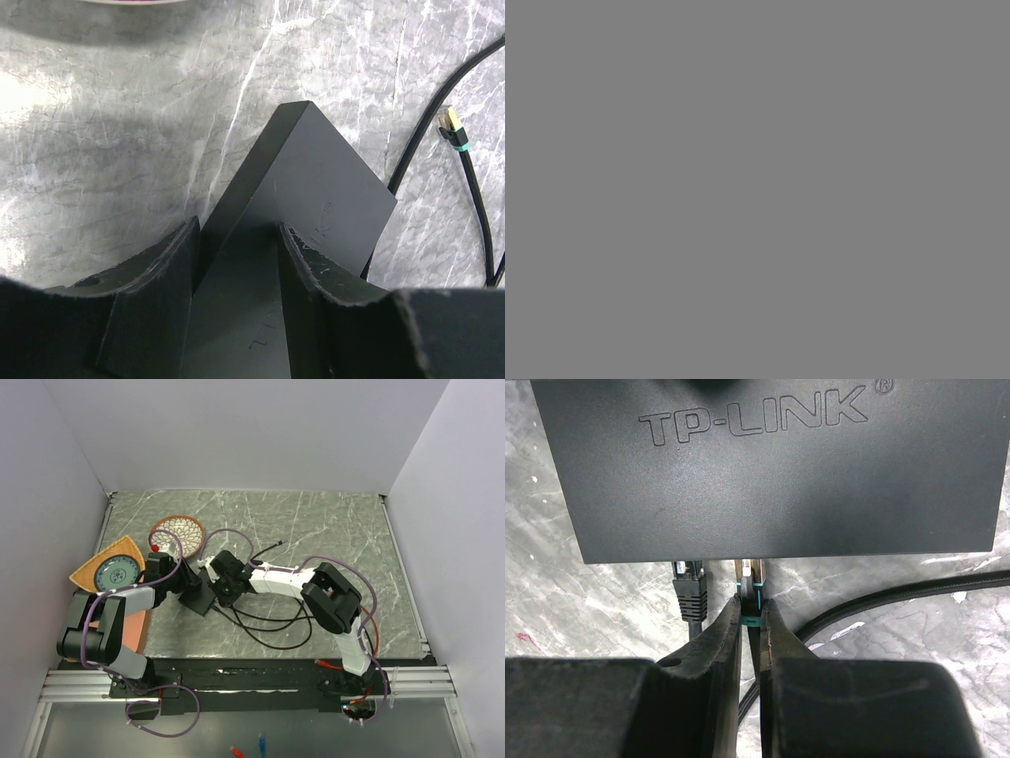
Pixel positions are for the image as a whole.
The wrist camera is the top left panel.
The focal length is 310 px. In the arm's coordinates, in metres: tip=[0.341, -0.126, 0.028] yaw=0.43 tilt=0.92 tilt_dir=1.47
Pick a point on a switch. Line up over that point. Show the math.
Switch: at (316, 181)
Where the gripper would land: (238, 228)
Error right in the picture ≈ 0.039 m
Error up in the picture ≈ 0.022 m
Picture right, in the arm's axes = (cos(yaw), sin(yaw)) = (cos(0.43), sin(0.43)) = (0.909, 0.417)
Picture up, in the arm's axes = (-sin(yaw), cos(yaw)) = (-0.417, 0.909)
Move = error right × picture right + error up × picture up = 0.039 × (0.909, 0.417) + 0.022 × (-0.417, 0.909) = (0.026, 0.036) m
Target = tip + move = (0.341, -0.126) + (0.026, 0.036) = (0.367, -0.090) m
Distance to move = √(0.026² + 0.036²) = 0.044 m
Lined up before moving (within 0.02 m)? 0.044 ≥ 0.02, so no
